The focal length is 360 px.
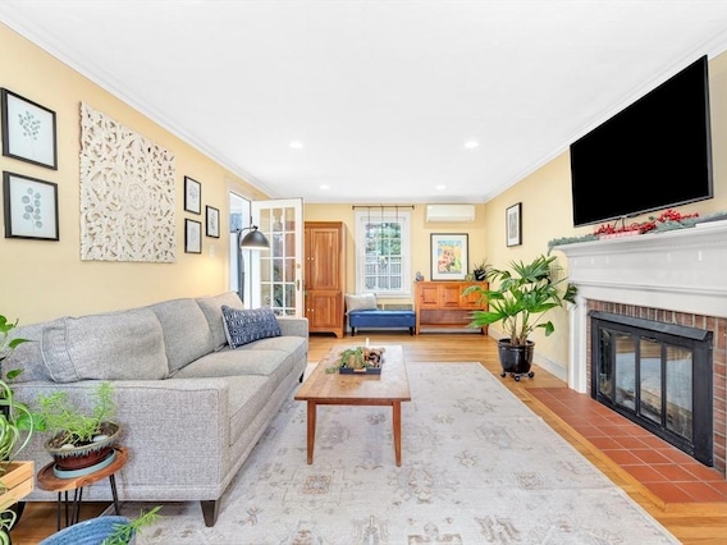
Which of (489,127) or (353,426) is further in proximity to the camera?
(489,127)

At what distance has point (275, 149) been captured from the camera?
3729 millimetres

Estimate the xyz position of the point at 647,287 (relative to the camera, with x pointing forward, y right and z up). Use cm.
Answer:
(234, 191, -10)

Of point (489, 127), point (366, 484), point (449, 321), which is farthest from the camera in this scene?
point (449, 321)

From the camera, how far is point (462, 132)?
3212mm

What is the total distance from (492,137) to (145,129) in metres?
2.93

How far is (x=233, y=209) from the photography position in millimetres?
5685

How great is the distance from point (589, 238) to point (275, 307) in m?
3.84

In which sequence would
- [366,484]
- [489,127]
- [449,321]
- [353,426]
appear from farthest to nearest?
[449,321] > [489,127] > [353,426] > [366,484]

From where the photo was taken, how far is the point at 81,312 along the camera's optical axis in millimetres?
2303

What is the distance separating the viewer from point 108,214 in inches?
98.5

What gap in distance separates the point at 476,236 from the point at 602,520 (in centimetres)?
521

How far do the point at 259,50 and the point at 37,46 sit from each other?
1158 mm

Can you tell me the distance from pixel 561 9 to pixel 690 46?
0.93 meters

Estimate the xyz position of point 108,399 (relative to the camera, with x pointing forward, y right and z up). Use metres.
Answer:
(1.53, -1.04, -0.52)

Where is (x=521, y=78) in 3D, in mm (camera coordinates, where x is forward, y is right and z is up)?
(2298, 1031, 1259)

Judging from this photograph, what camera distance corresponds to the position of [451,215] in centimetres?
619

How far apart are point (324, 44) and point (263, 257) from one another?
11.3 ft

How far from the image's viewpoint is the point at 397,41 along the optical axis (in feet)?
6.39

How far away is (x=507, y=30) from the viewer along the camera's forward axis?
6.01ft

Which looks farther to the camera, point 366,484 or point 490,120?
point 490,120

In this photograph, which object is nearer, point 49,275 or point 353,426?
point 49,275

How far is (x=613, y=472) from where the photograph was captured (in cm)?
194
